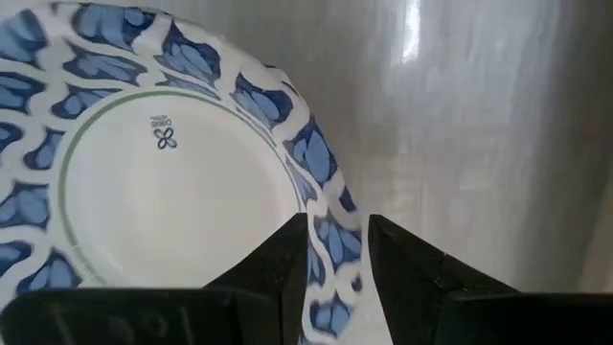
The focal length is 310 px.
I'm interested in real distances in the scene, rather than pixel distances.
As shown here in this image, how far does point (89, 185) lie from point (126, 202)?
0.016m

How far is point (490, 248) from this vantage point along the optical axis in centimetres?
14.8

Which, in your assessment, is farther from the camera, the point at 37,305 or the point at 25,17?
the point at 25,17

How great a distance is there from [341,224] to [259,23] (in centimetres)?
8.9

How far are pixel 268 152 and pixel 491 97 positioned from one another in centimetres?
9.7

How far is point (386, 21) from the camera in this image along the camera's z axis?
0.125m

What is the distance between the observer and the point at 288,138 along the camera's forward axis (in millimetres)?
94

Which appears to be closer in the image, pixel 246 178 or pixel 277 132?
pixel 277 132

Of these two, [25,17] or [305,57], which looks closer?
[25,17]

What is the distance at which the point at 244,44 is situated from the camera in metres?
0.130

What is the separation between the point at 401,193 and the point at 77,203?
0.143 metres

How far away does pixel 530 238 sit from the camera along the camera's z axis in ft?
0.478

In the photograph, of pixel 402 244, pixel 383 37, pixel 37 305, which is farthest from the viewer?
pixel 383 37

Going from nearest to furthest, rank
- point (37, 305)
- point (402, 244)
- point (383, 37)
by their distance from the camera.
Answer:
point (37, 305) < point (402, 244) < point (383, 37)

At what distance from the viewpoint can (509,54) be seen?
125mm

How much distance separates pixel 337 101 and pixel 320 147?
0.047 m

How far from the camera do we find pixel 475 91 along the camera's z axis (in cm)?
13.0

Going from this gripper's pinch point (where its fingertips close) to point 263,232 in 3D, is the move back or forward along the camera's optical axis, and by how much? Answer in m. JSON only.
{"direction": "forward", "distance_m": 0.029}

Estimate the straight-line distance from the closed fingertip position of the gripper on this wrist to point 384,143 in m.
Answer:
0.049

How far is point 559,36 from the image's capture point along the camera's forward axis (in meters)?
0.123

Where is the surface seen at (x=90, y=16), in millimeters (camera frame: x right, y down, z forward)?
(-62, -45, 88)

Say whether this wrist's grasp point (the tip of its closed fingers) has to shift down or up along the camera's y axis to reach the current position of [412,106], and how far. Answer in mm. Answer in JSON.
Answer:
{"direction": "up", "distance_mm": 47}

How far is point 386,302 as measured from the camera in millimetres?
86

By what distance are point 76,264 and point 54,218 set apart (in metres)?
0.022

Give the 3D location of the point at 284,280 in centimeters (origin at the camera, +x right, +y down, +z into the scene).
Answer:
(-0.5, 2.2, 6.3)

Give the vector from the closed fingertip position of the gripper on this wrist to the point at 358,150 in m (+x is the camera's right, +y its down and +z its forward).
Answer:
(0.012, -0.029, 0.031)

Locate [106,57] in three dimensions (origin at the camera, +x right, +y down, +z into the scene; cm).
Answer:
(-6.6, -3.8, 10.0)
